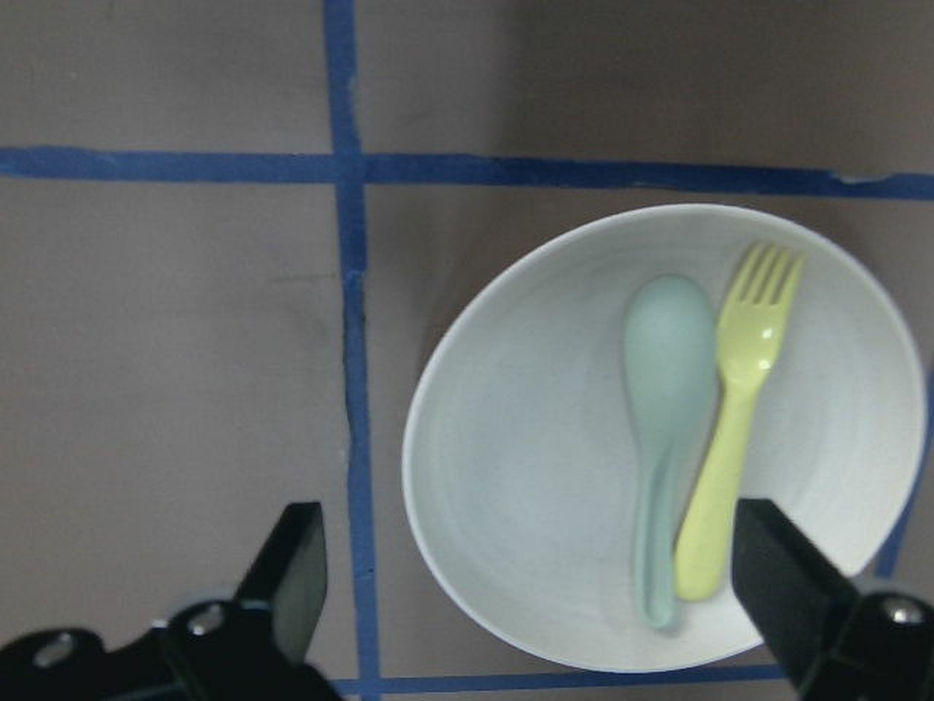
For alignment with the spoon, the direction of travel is right.
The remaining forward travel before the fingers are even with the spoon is 0.103 m.
